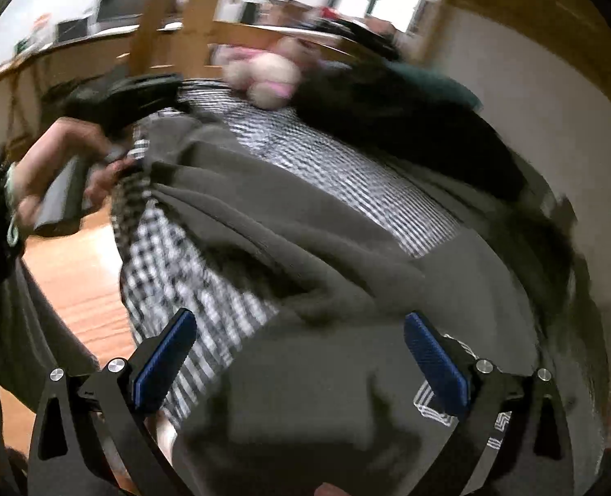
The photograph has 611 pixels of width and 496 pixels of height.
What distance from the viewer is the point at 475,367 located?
0.229 ft

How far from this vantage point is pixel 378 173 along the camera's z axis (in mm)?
454

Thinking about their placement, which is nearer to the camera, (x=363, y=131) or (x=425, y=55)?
(x=363, y=131)

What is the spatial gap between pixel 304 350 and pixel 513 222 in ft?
1.588

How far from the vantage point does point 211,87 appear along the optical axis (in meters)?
0.537

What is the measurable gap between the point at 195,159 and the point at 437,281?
0.973ft

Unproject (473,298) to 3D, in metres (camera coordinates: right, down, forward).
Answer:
(0.183, 0.055, 0.227)

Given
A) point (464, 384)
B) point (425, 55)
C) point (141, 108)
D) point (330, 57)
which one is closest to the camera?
point (464, 384)

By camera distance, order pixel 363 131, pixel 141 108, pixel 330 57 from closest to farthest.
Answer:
pixel 141 108
pixel 363 131
pixel 330 57

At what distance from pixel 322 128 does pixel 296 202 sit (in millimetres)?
384

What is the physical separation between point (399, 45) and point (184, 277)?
1599mm

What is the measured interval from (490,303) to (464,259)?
0.212 ft

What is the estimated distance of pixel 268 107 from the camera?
557 millimetres

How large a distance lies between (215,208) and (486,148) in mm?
581

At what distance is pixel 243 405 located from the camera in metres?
0.157

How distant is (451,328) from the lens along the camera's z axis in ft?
0.670

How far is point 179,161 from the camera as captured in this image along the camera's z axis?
0.263 m

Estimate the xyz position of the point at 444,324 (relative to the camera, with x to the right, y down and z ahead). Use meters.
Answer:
(0.131, 0.072, 0.204)

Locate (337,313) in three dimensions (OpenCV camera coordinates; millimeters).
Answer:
(25, 51, 191)

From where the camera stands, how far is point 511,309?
0.774 feet

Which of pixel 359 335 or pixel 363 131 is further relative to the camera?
pixel 363 131

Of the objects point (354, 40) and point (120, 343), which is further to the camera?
point (354, 40)

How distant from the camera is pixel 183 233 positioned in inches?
8.76
